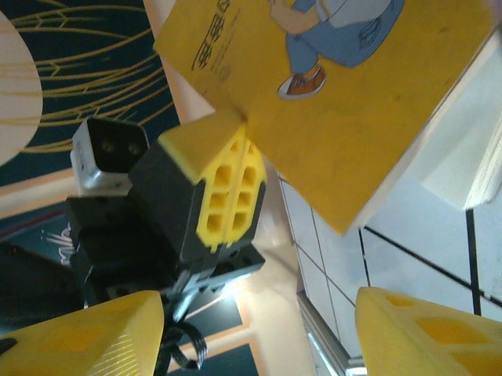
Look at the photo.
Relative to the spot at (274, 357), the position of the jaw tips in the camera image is higher.
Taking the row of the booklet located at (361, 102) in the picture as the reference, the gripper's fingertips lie below it.
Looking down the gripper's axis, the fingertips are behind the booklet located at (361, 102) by 1.3 inches.
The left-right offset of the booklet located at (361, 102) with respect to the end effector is 1.3 inches right.
